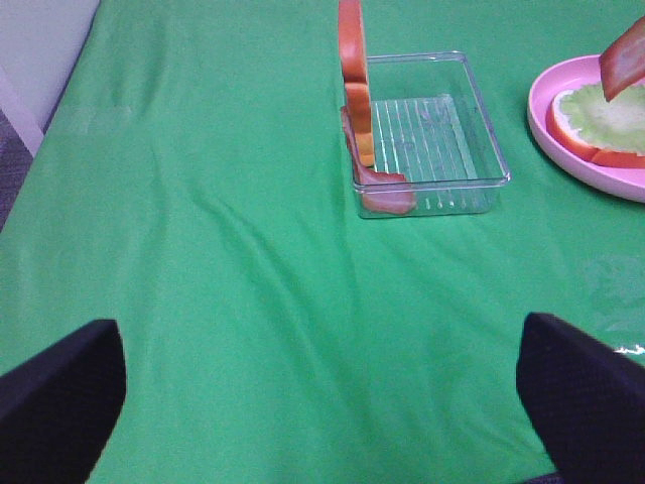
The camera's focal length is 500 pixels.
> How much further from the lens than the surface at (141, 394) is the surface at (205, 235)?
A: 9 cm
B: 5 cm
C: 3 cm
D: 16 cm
A
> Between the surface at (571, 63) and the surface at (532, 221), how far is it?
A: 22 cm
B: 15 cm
A
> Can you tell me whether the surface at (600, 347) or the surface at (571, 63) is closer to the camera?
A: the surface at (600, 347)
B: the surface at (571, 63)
A
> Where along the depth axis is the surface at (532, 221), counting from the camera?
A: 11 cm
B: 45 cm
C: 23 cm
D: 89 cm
B
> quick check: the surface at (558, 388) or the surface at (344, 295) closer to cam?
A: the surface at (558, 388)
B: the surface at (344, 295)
A
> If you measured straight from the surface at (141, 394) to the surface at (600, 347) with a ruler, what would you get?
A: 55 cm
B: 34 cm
B
